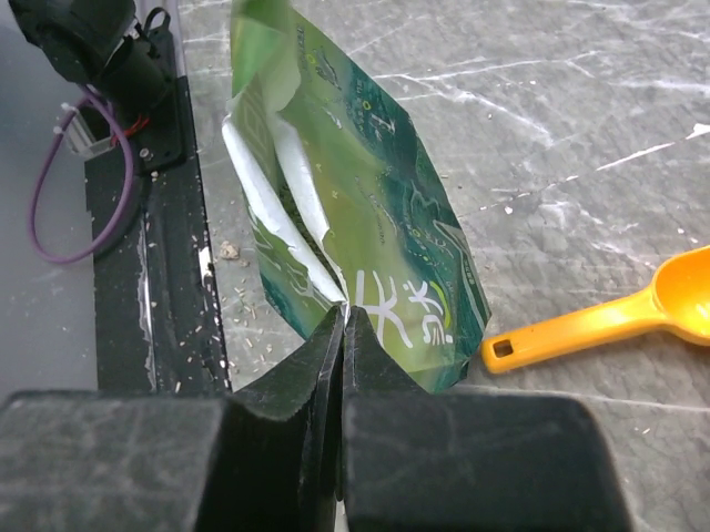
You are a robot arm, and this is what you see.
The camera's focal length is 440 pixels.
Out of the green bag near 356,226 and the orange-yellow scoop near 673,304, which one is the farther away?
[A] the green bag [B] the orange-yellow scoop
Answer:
[B] the orange-yellow scoop
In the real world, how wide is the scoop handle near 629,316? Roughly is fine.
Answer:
1 in
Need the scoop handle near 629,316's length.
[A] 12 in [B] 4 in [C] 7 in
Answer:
[B] 4 in
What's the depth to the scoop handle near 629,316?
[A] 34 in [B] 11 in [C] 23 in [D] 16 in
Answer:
[B] 11 in
